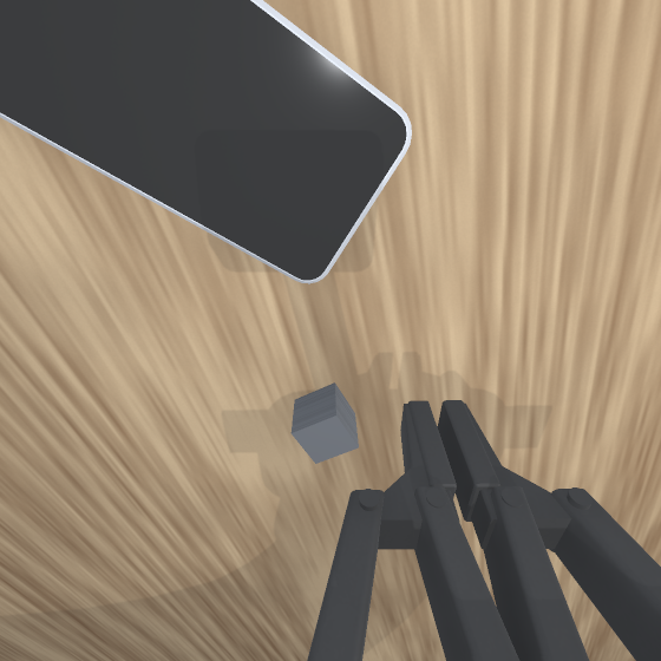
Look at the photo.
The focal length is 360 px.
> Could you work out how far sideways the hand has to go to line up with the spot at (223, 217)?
7.0 centimeters to the left
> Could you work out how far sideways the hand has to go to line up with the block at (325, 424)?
3.5 centimeters to the left
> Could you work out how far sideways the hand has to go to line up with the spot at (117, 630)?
21.2 centimeters to the left
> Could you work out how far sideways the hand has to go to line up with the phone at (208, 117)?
7.0 centimeters to the left
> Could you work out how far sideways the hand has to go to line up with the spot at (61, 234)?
13.5 centimeters to the left
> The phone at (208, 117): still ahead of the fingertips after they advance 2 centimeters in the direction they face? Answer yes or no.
Yes
